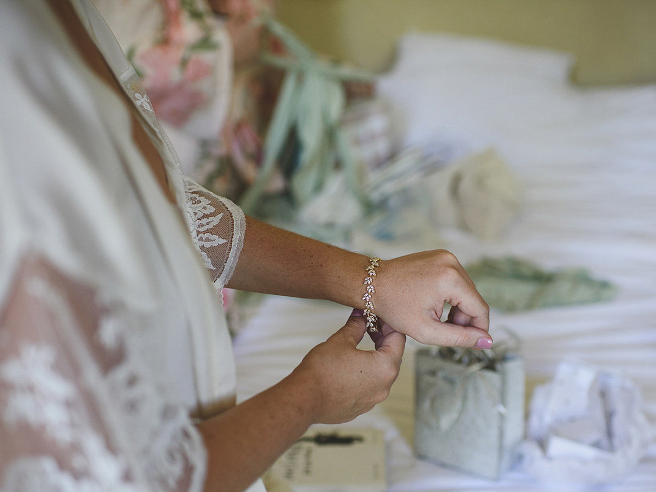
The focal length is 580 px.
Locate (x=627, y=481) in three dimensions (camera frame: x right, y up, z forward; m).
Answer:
(0.41, -0.32, 0.80)

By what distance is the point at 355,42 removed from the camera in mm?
2428

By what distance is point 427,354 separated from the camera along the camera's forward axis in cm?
83

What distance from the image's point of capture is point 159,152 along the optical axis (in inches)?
19.2

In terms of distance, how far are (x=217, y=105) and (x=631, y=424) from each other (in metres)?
1.12

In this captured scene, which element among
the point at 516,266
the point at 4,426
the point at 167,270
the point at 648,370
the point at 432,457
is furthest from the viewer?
the point at 516,266

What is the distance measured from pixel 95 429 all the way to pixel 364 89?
2.01 metres

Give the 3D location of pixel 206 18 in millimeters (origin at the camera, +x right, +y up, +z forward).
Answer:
(-301, 561, 1414)

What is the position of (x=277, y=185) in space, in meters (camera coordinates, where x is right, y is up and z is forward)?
(-0.16, 0.19, 1.86)

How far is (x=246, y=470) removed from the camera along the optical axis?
41cm

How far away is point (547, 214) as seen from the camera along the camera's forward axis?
1.75 m

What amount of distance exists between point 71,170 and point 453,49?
6.95 ft

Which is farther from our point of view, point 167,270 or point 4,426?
point 167,270

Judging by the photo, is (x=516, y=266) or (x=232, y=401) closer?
(x=232, y=401)

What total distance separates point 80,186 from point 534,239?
4.80 feet

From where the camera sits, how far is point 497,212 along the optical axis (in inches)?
64.9

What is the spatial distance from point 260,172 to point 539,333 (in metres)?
0.98

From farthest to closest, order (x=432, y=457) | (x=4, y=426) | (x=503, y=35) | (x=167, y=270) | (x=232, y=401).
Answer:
1. (x=503, y=35)
2. (x=432, y=457)
3. (x=232, y=401)
4. (x=167, y=270)
5. (x=4, y=426)

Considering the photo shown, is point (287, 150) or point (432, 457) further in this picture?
point (287, 150)

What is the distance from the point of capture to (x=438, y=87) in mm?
2145

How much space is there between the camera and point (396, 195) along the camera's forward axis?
1.78 meters

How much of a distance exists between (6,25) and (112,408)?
222mm

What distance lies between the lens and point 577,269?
1.36m
